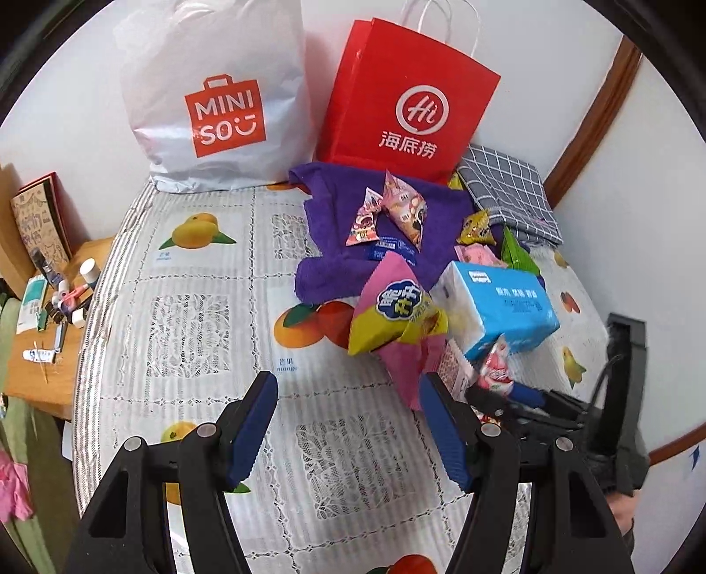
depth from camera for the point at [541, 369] 284 millimetres
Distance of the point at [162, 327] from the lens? 196 millimetres
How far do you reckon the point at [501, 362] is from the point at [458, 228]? 255 millimetres
